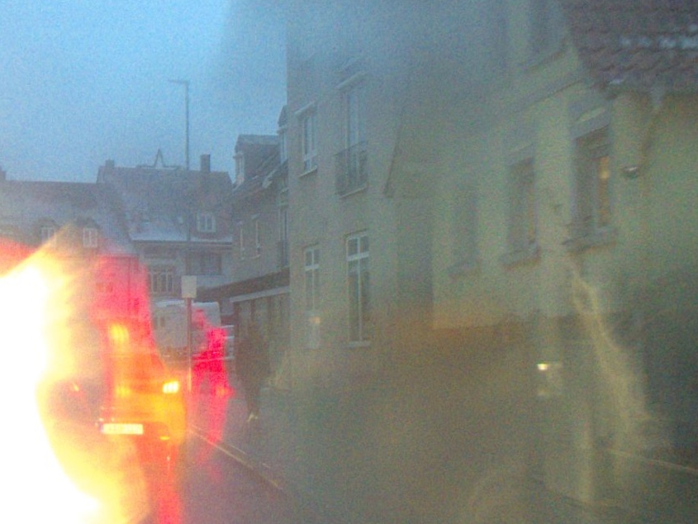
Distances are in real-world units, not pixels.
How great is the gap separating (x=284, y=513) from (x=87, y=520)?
14.7ft

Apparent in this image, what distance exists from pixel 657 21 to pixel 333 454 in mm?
6246

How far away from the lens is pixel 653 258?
47.7 ft

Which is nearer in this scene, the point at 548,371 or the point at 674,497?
the point at 674,497

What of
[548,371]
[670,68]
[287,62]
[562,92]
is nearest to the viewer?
[548,371]

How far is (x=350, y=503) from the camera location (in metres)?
12.0

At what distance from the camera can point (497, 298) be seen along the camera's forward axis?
62.7ft

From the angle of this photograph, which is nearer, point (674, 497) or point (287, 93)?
point (674, 497)

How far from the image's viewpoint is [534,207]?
18582 mm

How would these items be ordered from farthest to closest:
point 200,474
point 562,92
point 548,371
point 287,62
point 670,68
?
point 287,62
point 562,92
point 200,474
point 670,68
point 548,371

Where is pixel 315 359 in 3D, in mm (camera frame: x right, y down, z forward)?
(-869, 2368, 33747)

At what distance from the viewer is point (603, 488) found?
1182 centimetres

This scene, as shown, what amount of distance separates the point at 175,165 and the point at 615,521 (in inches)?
1109

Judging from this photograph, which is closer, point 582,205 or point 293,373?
point 582,205

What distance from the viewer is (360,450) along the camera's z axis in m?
17.4

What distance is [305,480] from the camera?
14.2 metres

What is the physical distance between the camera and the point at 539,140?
1762 centimetres

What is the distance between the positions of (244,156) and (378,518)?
46091 mm

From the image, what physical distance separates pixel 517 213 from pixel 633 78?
14.9 feet

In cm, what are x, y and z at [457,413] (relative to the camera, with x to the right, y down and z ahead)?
(142, 191, 1774)

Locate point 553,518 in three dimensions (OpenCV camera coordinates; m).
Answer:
(1.62, 1.95, 10.76)

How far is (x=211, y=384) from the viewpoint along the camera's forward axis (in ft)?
52.0

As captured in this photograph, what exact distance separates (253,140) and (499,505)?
46.4m
